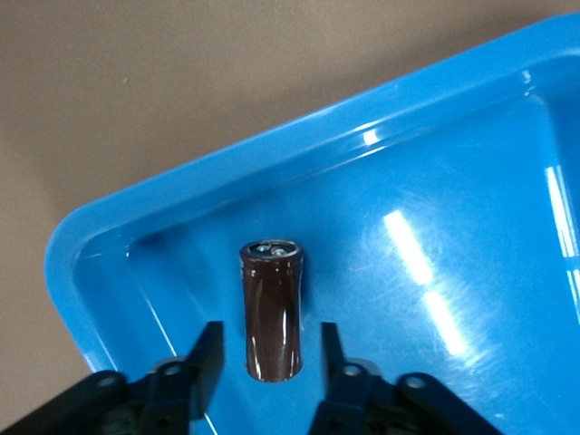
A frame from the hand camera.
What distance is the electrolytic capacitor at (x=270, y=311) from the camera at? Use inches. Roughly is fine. 6 in
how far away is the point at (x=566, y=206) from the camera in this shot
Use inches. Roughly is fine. 6 in
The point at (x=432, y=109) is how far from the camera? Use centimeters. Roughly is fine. 14 cm
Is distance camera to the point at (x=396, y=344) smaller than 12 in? yes
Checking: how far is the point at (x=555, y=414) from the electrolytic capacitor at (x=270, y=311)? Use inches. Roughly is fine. 7 in
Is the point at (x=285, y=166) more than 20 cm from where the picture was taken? no
